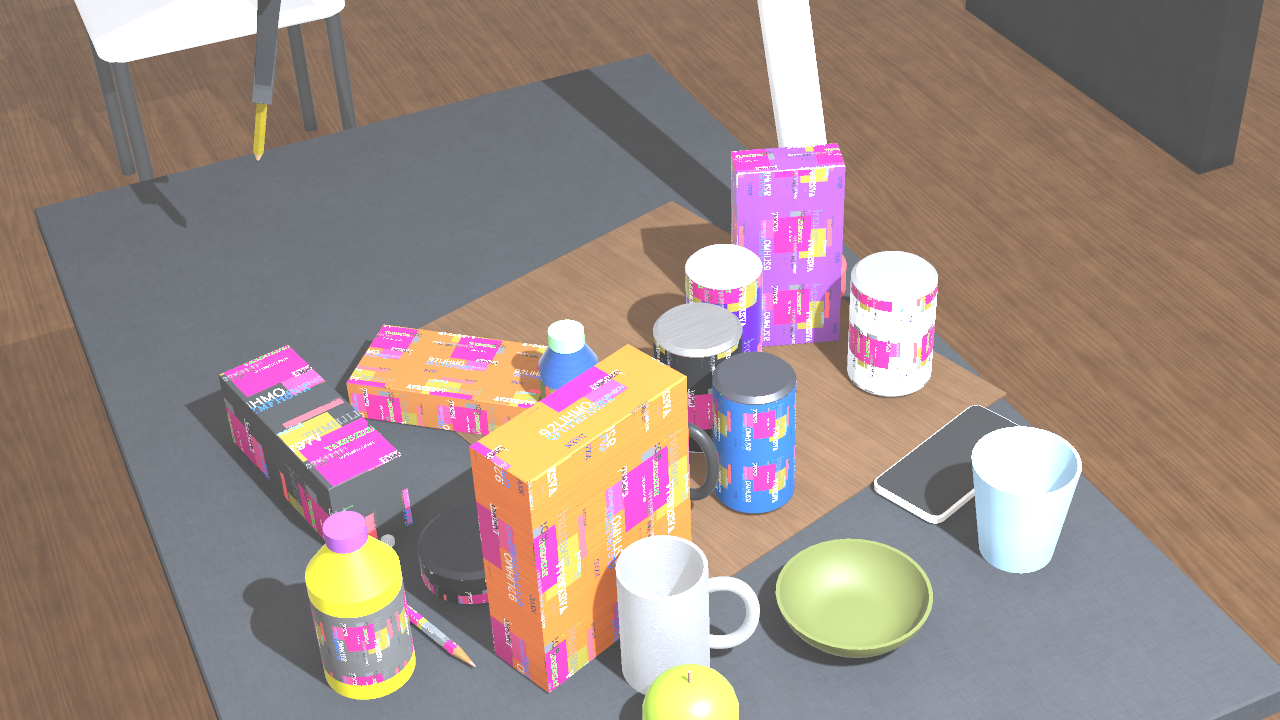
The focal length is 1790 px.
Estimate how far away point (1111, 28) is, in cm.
357.0
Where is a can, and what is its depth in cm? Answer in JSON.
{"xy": [754, 431], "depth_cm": 139.6}
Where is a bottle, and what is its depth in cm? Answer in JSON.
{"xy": [359, 610], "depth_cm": 125.8}
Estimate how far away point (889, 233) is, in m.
3.34
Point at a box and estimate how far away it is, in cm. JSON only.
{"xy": [445, 380], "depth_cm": 154.8}
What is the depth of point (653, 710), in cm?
122.9
